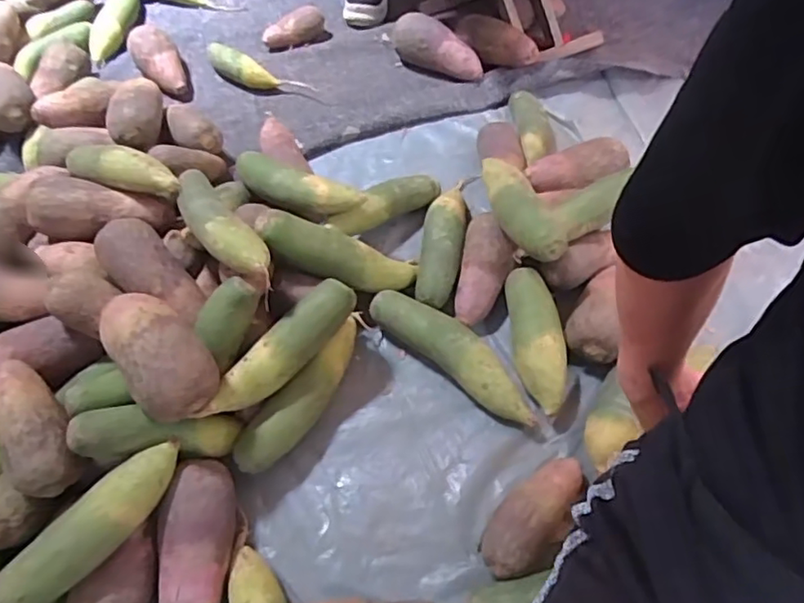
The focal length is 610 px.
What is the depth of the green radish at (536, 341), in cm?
74.7
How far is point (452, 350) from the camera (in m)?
0.72
